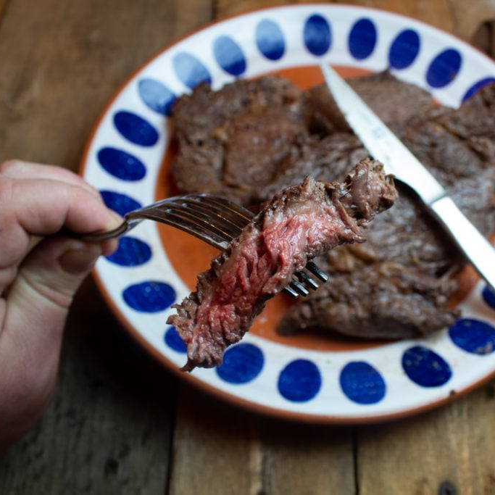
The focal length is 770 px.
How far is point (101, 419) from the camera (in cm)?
44.6
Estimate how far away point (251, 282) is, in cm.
30.0
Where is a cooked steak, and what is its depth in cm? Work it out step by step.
Position in the image: (399, 235)
Edges: (174, 113), (488, 235)
Size in pixels = sqrt((488 - 174)^2 + (235 - 113)^2) = 337 px
Actual size: about 20.2 cm
Depth = focal length * actual size / size in pixels = 770 * 20.2 / 337 = 46.2 cm
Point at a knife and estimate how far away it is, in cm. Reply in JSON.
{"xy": [465, 235], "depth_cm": 42.3}
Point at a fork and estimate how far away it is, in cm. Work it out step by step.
Position in the image: (208, 228)
Edges: (81, 235), (328, 277)
Size in pixels = sqrt((328 - 81)^2 + (277 - 235)^2) = 251 px
Actual size: about 10.9 cm
Depth = focal length * actual size / size in pixels = 770 * 10.9 / 251 = 33.4 cm
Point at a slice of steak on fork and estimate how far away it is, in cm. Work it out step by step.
Position in the image: (276, 255)
Edges: (182, 340), (380, 164)
Size in pixels = sqrt((380 - 182)^2 + (340 - 164)^2) = 265 px
Actual size: about 10.3 cm
Depth = focal length * actual size / size in pixels = 770 * 10.3 / 265 = 29.9 cm
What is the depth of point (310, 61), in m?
0.557
